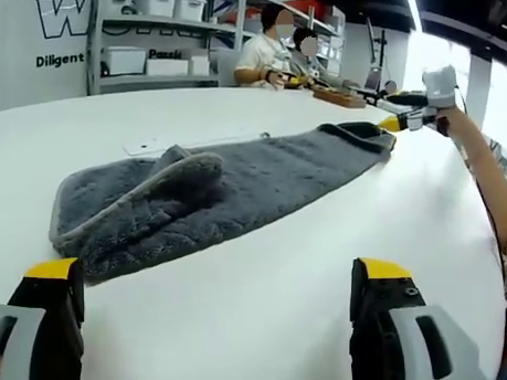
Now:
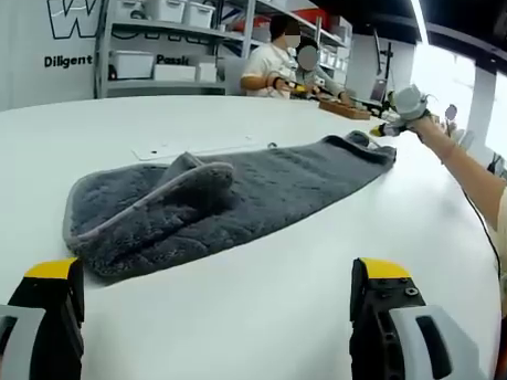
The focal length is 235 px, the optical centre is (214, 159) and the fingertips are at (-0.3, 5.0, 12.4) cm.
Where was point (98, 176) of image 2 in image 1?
[86, 172]
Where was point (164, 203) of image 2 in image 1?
[149, 198]
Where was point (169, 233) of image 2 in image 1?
[155, 229]
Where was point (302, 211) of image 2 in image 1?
[296, 202]
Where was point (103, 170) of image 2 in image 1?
[91, 167]
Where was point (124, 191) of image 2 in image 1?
[111, 187]
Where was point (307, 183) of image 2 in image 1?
[301, 173]
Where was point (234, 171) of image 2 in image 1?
[223, 163]
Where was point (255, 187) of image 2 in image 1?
[247, 178]
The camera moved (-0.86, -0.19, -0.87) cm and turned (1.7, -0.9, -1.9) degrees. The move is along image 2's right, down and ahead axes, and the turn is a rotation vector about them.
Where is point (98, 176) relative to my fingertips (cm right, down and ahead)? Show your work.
Match in image 1: (86, 172)
Lens distortion: too large to triangulate
Estimated depth ≈ 27.0 cm
Right of the camera ≈ -14.6 cm
Down from the camera ≈ 2.1 cm
Offset = (right, down, depth) - fingertips = (-14.6, 2.1, 27.0) - (-0.3, 5.0, 12.4) = (-14.3, -2.9, 14.6) cm
Would the fingertips close on that exact spot? no
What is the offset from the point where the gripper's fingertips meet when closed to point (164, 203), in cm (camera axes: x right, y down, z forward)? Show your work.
Match in image 1: (149, 198)
Lens distortion: small
Without the rotation = (149, 198) rotated by (-1.7, 0.9, 1.9) degrees = (151, 203)
Disparity in x = 151 - 164 = -13 px
Pixels from centre = 151 - 214 = -63 px
Depth = (focal length * move right - pixels from centre * move ahead) / disparity = (235 * (-0.86) - (-63) * (-0.87)) / (-13) = (-202.1 - 54.81) / (-13) = -256.91 / (-13) = 19.8 cm
Right of the camera ≈ -4.4 cm
Down from the camera ≈ 3.8 cm
Offset = (right, down, depth) - fingertips = (-4.4, 3.8, 19.8) - (-0.3, 5.0, 12.4) = (-4.1, -1.2, 7.4) cm
Would the fingertips close on that exact spot? no
